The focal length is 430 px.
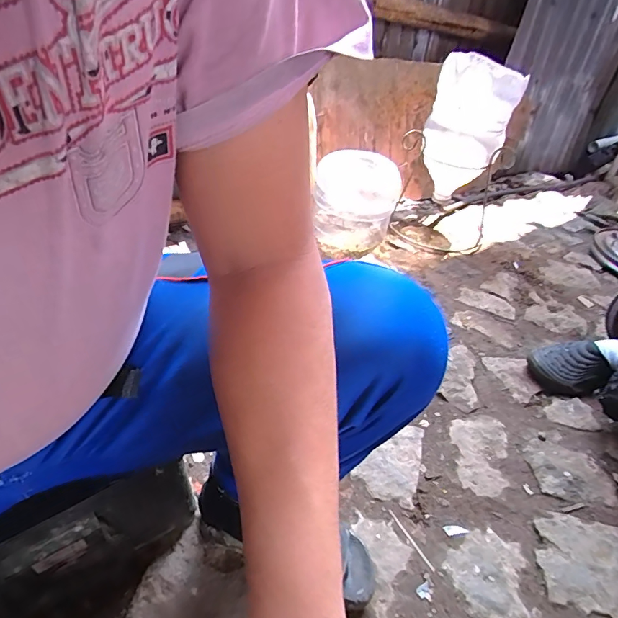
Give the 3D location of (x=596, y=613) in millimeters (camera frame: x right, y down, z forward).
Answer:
(442, 468, 664)

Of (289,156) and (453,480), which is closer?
(289,156)

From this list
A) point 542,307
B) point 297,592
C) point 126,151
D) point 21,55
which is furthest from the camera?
point 542,307

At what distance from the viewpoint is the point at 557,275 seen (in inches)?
56.07

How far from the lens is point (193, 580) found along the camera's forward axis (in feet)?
2.086

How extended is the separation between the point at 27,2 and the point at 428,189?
1.713m

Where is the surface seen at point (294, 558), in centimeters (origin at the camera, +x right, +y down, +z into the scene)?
(-0.8, 14.7, 25.5)

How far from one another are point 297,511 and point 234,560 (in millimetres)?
487

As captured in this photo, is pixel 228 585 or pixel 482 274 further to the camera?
pixel 482 274

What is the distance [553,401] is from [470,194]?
1.068m

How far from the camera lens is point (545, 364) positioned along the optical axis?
40.07 inches

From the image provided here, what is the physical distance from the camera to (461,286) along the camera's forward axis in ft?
4.268

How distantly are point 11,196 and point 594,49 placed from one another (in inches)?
71.84

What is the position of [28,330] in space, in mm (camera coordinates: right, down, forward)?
(-155, 12, 239)

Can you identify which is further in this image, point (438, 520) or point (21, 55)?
point (438, 520)

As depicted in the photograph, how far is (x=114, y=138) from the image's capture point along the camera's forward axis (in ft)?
0.661

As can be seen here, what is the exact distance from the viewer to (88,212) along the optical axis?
21.2 centimetres

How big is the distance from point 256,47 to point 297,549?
0.901 feet

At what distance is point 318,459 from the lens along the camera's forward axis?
0.278m

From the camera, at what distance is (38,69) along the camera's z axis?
6.32 inches

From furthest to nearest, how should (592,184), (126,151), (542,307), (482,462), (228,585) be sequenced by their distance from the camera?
(592,184) → (542,307) → (482,462) → (228,585) → (126,151)

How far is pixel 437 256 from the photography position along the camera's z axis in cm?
139.7

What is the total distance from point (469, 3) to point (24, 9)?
1.759 m
